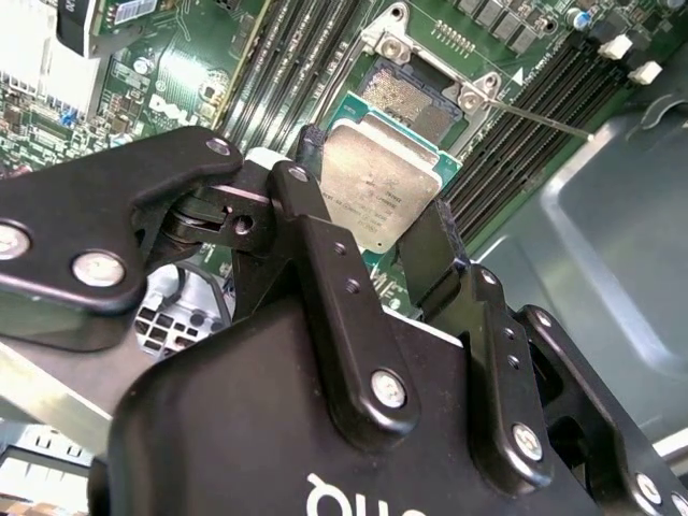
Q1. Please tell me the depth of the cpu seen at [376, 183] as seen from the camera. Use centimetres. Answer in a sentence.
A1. From where the picture was taken, the cpu seen at [376, 183] is about 14.9 centimetres away.

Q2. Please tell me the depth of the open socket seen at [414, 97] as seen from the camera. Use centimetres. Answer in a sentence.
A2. From where the picture was taken, the open socket seen at [414, 97] is about 21.0 centimetres away.

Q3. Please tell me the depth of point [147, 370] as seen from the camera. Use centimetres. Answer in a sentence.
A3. From where the picture was taken, point [147, 370] is about 6.2 centimetres away.

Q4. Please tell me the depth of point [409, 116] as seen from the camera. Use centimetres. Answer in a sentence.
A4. From where the picture was taken, point [409, 116] is about 21.6 centimetres away.

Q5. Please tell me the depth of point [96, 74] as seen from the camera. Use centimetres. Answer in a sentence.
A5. From where the picture was taken, point [96, 74] is about 20.0 centimetres away.

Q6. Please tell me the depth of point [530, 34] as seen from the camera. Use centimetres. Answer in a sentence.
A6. From where the picture was taken, point [530, 34] is about 18.8 centimetres away.

